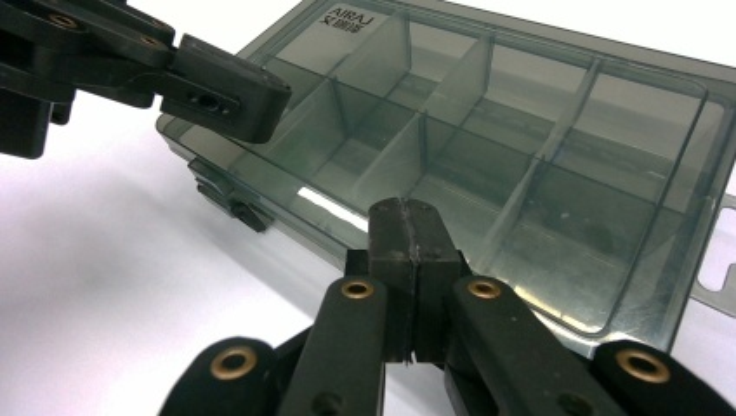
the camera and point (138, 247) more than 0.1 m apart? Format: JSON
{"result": true}
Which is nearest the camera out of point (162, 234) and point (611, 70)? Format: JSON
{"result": "point (611, 70)"}
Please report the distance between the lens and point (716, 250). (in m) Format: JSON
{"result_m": 0.147}
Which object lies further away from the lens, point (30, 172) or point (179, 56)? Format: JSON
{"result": "point (30, 172)"}
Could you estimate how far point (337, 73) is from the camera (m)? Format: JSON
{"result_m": 0.175}
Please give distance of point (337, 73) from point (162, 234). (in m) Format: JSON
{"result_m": 0.118}
